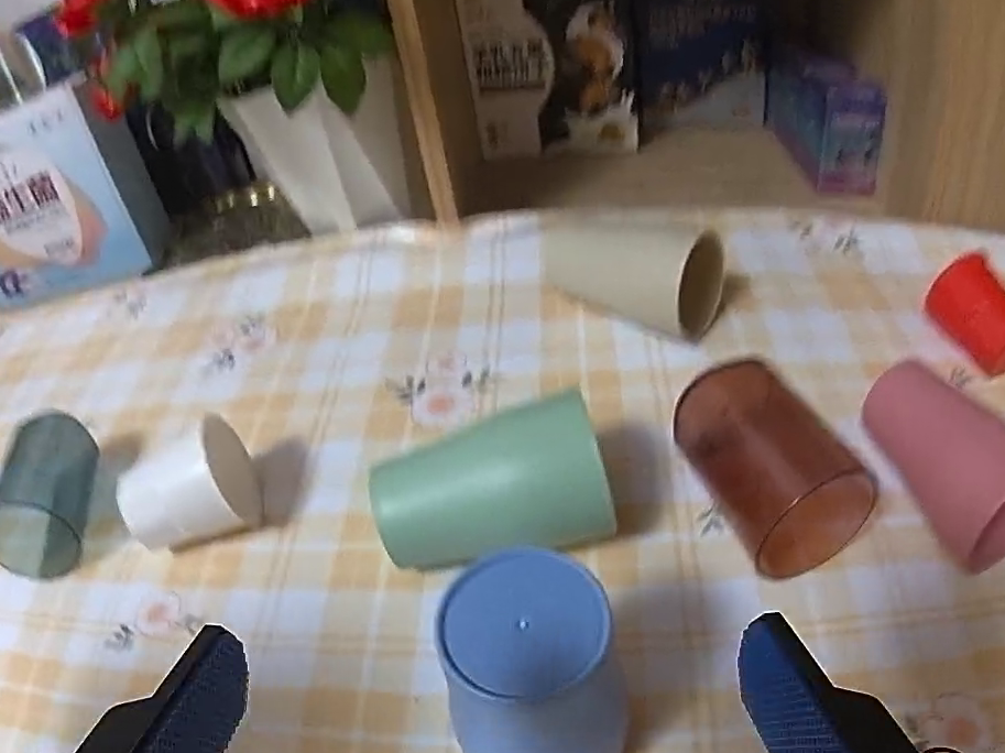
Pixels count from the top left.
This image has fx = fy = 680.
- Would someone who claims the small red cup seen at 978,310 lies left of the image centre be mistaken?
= yes
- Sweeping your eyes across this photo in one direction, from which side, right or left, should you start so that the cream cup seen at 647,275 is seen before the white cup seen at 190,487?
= right
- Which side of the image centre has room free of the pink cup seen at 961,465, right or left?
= left
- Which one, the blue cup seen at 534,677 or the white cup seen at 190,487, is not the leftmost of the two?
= the blue cup
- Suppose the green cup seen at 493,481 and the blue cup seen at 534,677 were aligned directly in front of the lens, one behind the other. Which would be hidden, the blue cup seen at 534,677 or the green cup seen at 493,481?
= the green cup
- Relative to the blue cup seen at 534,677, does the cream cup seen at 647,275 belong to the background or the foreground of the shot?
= the background
